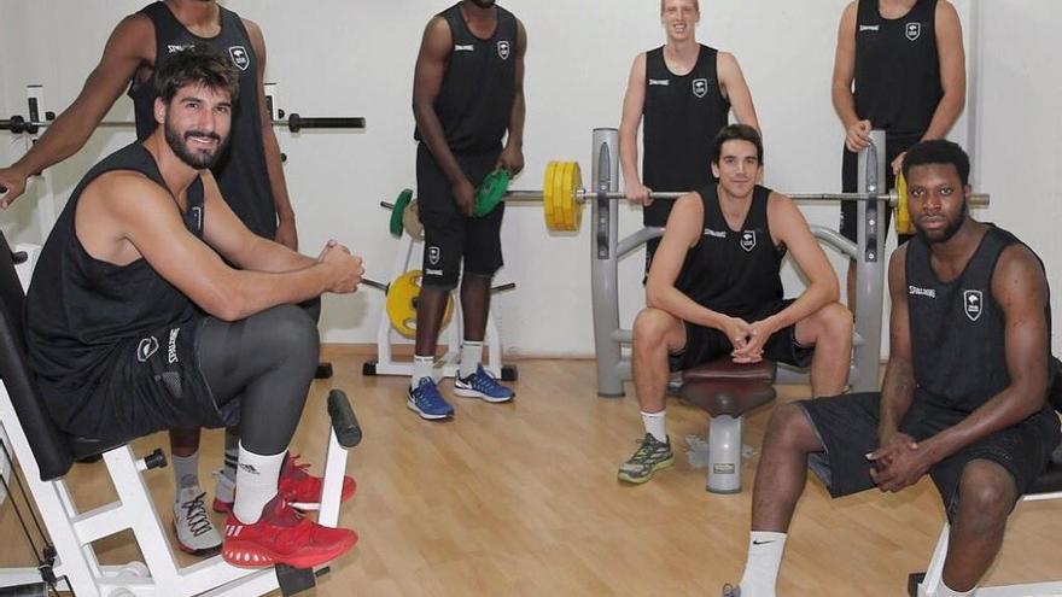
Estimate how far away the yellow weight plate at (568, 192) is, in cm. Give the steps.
Edges: (573, 161), (569, 232)
Actual size ≈ 22.1 cm
Size in the image = √((573 − 569)² + (232 − 161)²) = 71 px
Focal length ≈ 1220 px
Depth = focal length × actual size / size in the image = 1220 × 22.1 / 71 = 379.7 cm
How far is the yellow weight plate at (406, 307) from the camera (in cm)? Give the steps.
Edges: (412, 269), (412, 338)
Actual size ≈ 25.2 cm
Size in the image = 338 − 269 = 69 px
Depth = focal length × actual size / size in the image = 1220 × 25.2 / 69 = 445.6 cm
